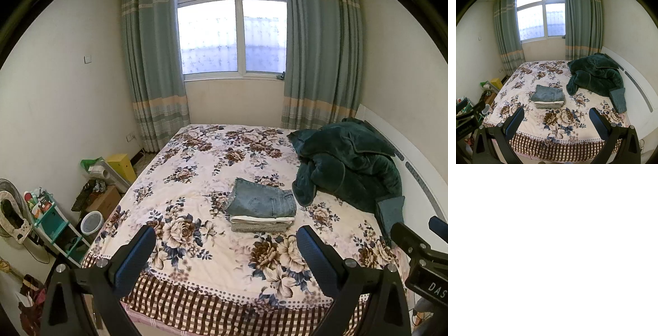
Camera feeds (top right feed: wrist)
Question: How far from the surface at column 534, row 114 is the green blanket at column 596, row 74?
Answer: It's about 884 millimetres.

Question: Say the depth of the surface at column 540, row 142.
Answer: Depth: 535 millimetres.

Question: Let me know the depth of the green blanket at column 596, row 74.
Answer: 902 millimetres.

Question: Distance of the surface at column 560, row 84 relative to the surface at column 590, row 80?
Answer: Looks like 419 millimetres.

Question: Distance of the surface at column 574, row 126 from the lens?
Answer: About 643 millimetres from the camera.

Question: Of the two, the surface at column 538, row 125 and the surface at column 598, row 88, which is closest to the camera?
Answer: Closer: the surface at column 538, row 125

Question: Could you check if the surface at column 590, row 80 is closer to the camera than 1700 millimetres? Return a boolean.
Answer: true

